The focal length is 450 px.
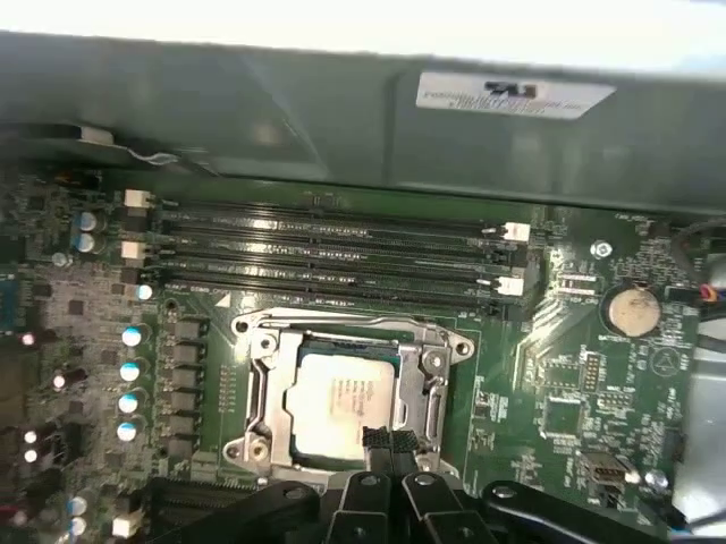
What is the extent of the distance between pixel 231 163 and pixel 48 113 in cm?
5.8

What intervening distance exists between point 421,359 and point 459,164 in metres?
0.088

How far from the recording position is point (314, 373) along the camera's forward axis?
0.614ft

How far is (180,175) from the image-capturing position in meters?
0.192

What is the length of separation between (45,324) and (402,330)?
0.522 ft

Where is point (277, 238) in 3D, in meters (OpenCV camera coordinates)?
(-0.036, -0.017, 0.191)

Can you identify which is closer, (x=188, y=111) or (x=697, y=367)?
(x=188, y=111)

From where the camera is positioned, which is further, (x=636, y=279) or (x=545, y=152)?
(x=636, y=279)

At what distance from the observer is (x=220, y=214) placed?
0.628ft

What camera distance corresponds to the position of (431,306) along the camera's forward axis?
7.45 inches

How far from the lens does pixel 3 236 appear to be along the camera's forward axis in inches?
7.35

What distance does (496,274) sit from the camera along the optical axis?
0.177 metres

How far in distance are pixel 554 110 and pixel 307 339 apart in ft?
0.446

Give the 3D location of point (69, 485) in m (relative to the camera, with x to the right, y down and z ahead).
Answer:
(-0.134, 0.095, 0.203)

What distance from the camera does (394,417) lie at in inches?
7.37

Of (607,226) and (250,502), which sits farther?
(607,226)

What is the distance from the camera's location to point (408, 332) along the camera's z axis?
189 mm
